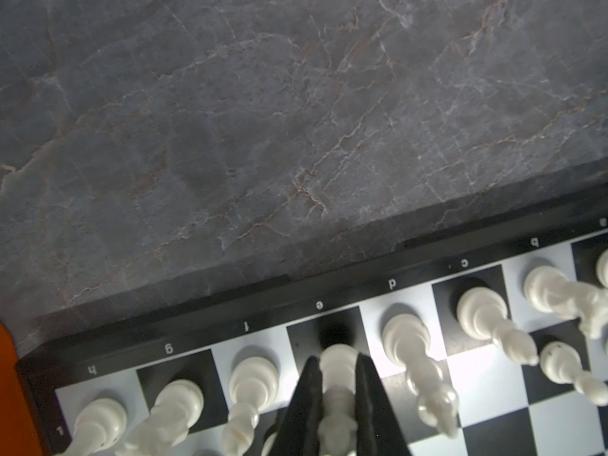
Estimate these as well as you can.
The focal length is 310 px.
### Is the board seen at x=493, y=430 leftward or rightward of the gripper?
Right

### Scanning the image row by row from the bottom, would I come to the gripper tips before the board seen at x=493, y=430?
No

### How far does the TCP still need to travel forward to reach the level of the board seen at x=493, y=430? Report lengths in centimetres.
1.6 cm

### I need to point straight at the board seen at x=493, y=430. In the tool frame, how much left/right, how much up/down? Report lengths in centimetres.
Right 6.9 cm, then down 6.0 cm

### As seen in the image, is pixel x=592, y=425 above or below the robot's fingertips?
Below

